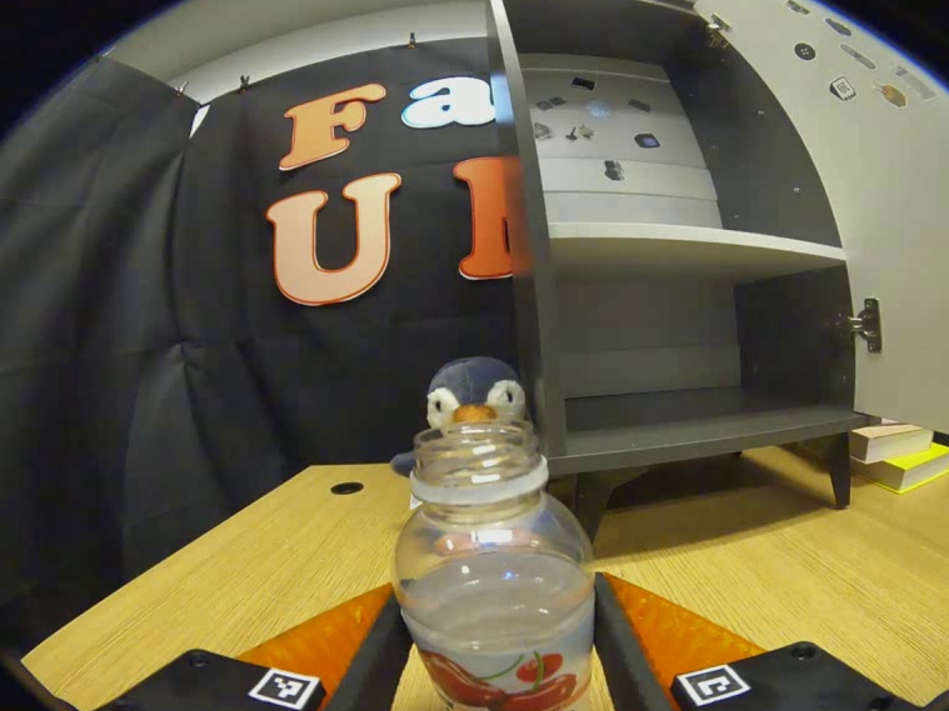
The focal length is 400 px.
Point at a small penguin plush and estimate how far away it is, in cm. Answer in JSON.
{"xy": [474, 390], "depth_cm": 37.7}
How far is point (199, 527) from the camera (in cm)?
66.0
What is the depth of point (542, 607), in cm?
9.9
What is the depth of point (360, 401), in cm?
78.3
